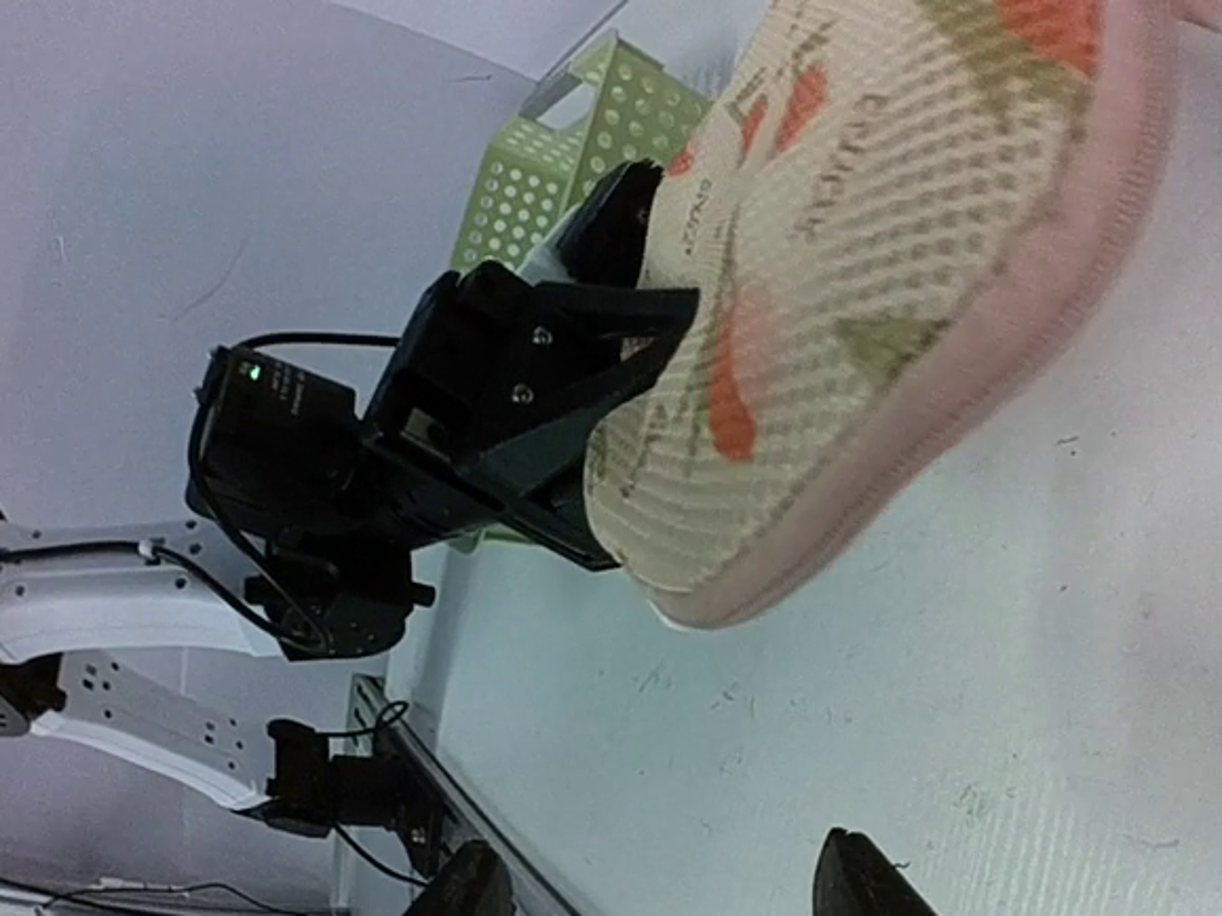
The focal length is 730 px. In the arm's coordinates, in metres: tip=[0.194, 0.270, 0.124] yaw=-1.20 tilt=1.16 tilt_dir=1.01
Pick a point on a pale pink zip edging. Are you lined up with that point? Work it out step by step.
Pale pink zip edging: at (1109, 212)
Spot straight below the gripper: (1066, 795)
Gap right in the image ≈ 0.076 m
Gap up in the image ≈ 0.061 m
Image right, in the arm's axes = (cos(yaw), sin(yaw)) = (cos(-1.20), sin(-1.20)) = (0.362, -0.932)
Image up, in the arm's axes = (-sin(yaw), cos(yaw)) = (0.932, 0.362)
Move = gap right × image right + gap up × image up = 0.076 × (0.362, -0.932) + 0.061 × (0.932, 0.362) = (0.084, -0.049) m
Target = tip + move = (0.194, 0.270) + (0.084, -0.049) = (0.278, 0.221) m
Length of the move = √(0.084² + (-0.049)²) = 0.097 m
Lined up (within 0.02 m)? 0.097 ≥ 0.02, so no
